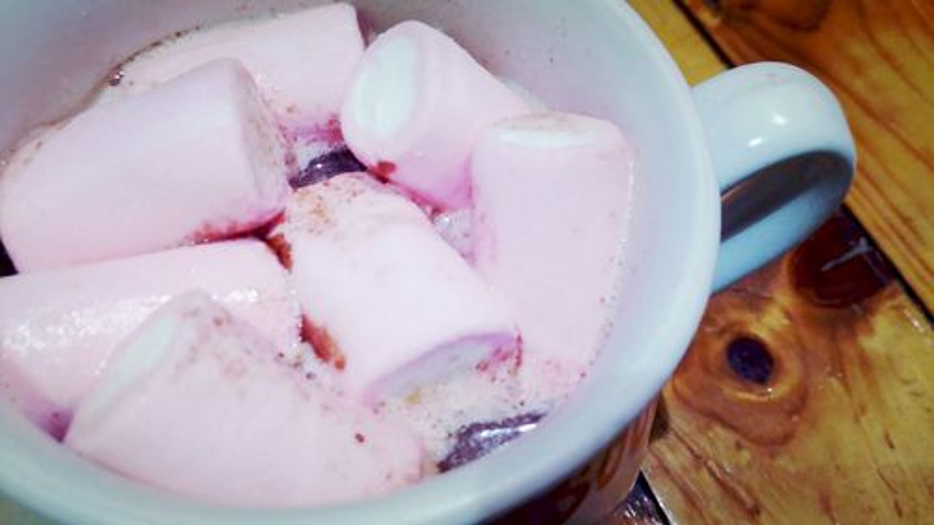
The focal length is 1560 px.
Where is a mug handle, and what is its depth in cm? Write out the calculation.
Position in the image: (772, 161)
Endpoints: (761, 266), (779, 64)
Size in pixels = sqrt((779 - 761)^2 + (266 - 64)^2) = 203 px
True size: about 2.3 cm
Depth = focal length * true size / size in pixels = 1560 * 2.3 / 203 = 17.7 cm
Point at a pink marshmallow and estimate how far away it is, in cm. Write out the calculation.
Position in the image: (234, 417)
Endpoints: (99, 383), (417, 473)
Size in pixels = sqrt((417 - 99)^2 + (473 - 383)^2) = 330 px
True size: about 3.5 cm
Depth = focal length * true size / size in pixels = 1560 * 3.5 / 330 = 16.5 cm
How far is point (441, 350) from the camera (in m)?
0.18
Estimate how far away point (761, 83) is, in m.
0.18
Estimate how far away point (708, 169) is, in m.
0.17
